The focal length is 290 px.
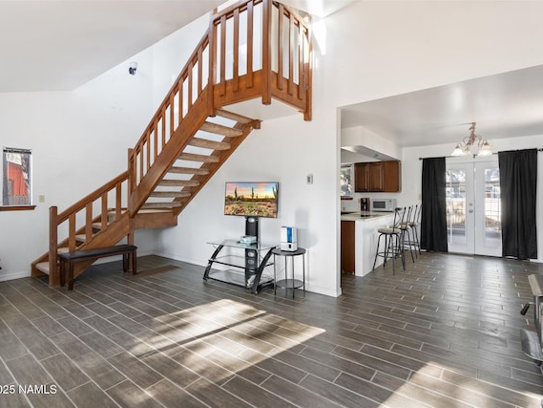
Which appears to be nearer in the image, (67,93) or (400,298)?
(400,298)

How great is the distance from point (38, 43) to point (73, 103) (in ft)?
8.35

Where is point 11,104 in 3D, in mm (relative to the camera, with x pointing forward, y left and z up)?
(4699, 4006, 1536)

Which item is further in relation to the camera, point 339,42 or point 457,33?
point 339,42

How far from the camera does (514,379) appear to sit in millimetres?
1993

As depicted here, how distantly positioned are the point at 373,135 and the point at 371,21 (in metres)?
2.24

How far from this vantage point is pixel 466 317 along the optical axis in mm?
3022

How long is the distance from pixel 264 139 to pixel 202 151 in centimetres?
161

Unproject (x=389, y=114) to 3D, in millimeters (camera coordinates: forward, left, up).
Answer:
(4039, -1682, 1271)

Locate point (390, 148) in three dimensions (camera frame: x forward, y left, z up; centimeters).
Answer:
(617, -259, 120)

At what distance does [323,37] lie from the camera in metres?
3.76

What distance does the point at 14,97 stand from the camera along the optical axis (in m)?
4.73

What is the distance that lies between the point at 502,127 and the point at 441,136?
97 centimetres

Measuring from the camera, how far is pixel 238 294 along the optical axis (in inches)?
154

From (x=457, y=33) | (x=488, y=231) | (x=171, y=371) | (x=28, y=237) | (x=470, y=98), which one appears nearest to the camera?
(x=171, y=371)

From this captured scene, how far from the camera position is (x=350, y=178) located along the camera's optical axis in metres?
7.71

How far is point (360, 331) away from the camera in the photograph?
109 inches

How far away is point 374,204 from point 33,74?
6686mm

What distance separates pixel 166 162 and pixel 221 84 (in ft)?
4.86

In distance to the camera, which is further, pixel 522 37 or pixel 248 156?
pixel 248 156

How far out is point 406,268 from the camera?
5.09 metres

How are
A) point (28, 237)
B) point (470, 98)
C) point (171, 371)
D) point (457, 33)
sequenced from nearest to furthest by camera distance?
point (171, 371), point (457, 33), point (470, 98), point (28, 237)

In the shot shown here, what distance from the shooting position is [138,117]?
6346 millimetres
